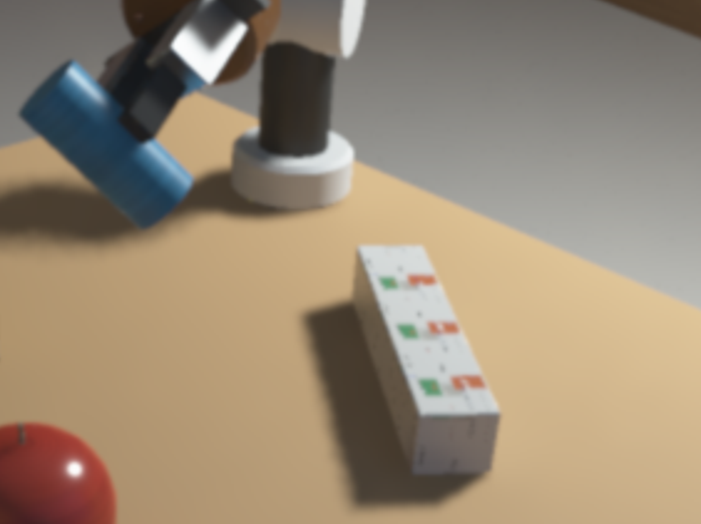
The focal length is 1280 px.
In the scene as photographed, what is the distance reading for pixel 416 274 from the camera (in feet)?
2.55

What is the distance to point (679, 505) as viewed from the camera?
0.66m

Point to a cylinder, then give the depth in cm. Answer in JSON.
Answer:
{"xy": [105, 145], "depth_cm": 57.0}

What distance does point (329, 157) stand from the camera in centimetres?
93.5

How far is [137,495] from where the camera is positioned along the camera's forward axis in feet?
2.06

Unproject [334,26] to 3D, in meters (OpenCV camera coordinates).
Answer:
(-0.011, -0.159, 0.868)

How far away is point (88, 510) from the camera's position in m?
0.53

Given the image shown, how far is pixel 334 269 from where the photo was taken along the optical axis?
857 mm

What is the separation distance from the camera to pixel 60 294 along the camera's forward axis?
2.617 ft

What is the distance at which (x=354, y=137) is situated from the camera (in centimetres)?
290.0

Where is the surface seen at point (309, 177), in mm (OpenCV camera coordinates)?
(-29, -60, 917)
